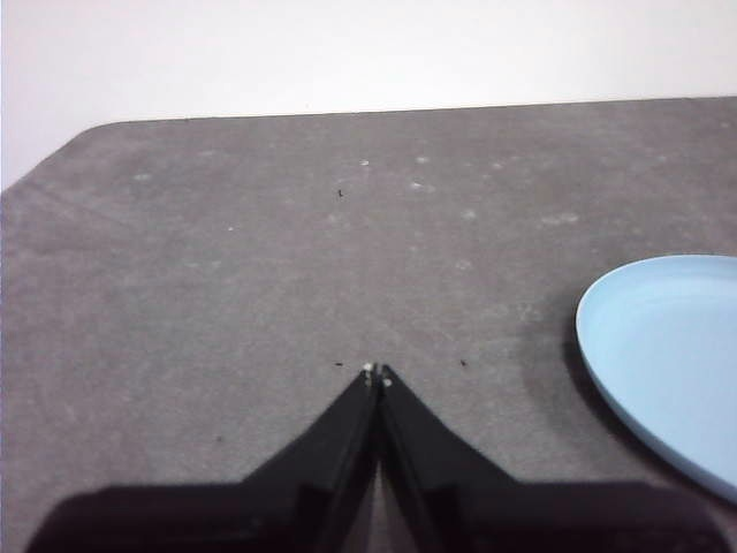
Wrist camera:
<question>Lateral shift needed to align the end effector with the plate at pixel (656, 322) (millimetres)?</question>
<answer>172 mm right</answer>
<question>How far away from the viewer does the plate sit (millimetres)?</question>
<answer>Approx. 326 mm</answer>
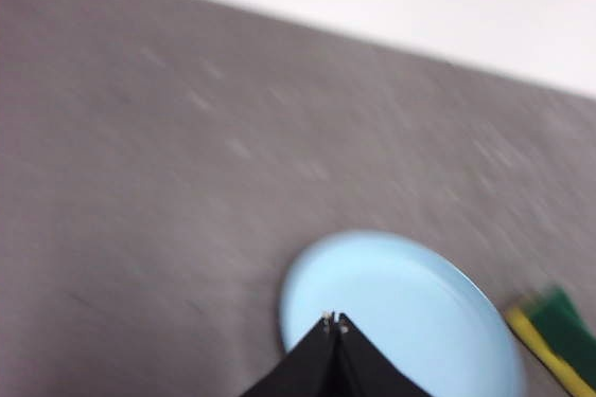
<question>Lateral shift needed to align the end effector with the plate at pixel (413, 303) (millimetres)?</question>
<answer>67 mm right</answer>
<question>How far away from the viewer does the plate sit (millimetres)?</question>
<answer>Approx. 420 mm</answer>
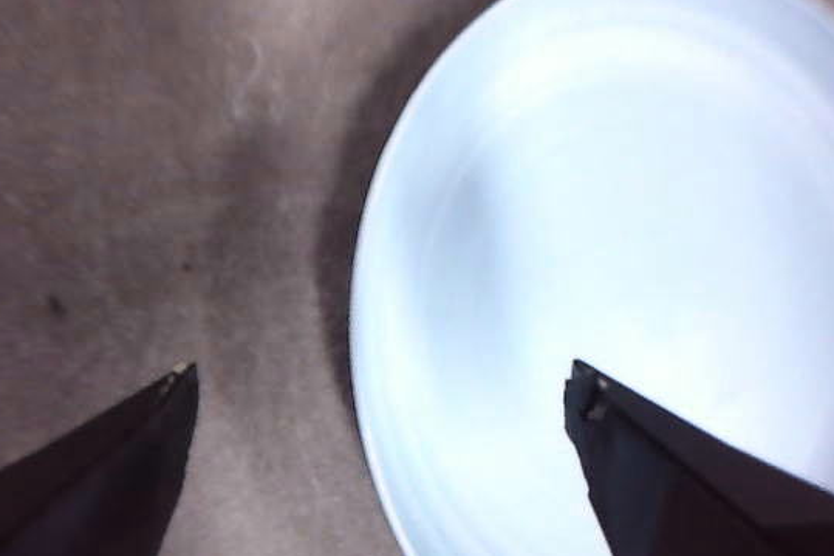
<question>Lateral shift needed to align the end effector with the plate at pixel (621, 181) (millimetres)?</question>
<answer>67 mm right</answer>
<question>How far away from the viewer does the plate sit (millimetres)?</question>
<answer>Approx. 202 mm</answer>
